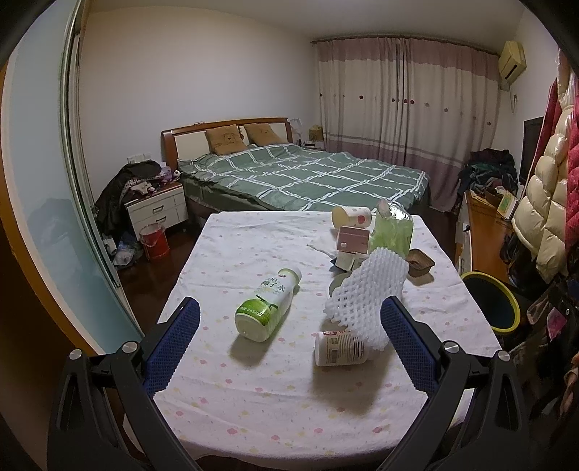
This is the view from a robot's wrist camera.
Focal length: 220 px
Operator: From the camera, how far is the point at (346, 217) (cm)?
Robot: Around 51.8cm.
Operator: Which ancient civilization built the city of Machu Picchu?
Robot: The Inca built Machu Picchu in the 15th century.
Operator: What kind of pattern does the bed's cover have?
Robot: It has a light pattern on a green background.
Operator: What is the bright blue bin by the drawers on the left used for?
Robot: The bin there is red, not blue; its use isn't clear.
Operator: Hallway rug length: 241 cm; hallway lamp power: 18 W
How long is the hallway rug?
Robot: 241 cm
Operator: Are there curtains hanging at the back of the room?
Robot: Yes, curtains hang along the back wall.
Operator: If you stretched a string from the point at (346, 217) straight to the point at (268, 304), how long would it be (cm)?
Robot: That's roughly 31.0cm.
Operator: Give me the depth of the spot at pixel (192, 87). (Unit: cm)
Robot: The spot at pixel (192, 87) sits about 191.2cm away.
Operator: From where this photo was taken, how far away is the point at (253, 399) (cm)?
Robot: I'd say 22.2cm.
